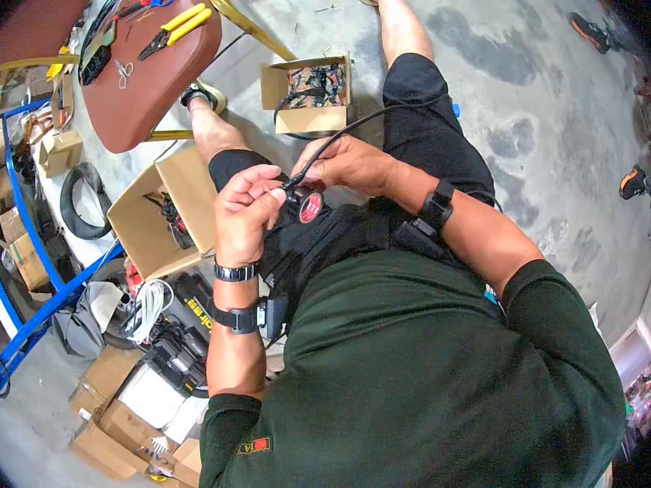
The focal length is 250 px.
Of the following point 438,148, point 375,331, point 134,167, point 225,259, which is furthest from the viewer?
point 134,167

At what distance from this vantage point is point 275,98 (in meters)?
0.598

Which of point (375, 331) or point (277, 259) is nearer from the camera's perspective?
point (375, 331)

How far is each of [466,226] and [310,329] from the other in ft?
0.738

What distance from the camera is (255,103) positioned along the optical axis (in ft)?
2.364

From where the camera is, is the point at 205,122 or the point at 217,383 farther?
the point at 205,122

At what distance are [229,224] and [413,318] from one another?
0.738ft

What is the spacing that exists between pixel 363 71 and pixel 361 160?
1.718ft

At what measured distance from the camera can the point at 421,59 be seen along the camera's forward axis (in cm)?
35.5

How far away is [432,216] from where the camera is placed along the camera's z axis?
0.293 metres

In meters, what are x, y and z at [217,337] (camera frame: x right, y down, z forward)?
(-0.147, 0.129, 0.302)

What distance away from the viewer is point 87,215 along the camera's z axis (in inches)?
38.47

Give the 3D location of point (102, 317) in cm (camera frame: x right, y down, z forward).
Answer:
(-122.5, 40.6, 92.0)

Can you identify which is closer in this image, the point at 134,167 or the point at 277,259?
the point at 277,259

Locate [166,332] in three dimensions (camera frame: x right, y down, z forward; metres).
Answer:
(-0.672, 0.376, 0.855)

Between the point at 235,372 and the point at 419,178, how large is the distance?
0.356 m

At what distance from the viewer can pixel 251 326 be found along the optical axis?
31.7 centimetres

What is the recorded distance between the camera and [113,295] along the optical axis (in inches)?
39.85

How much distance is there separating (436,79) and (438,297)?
0.391 metres

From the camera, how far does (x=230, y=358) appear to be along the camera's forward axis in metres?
0.300

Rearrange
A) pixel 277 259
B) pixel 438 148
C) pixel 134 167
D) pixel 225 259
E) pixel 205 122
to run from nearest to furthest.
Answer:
1. pixel 225 259
2. pixel 438 148
3. pixel 277 259
4. pixel 205 122
5. pixel 134 167

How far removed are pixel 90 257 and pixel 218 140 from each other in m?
1.204

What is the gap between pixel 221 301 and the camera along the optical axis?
0.987ft
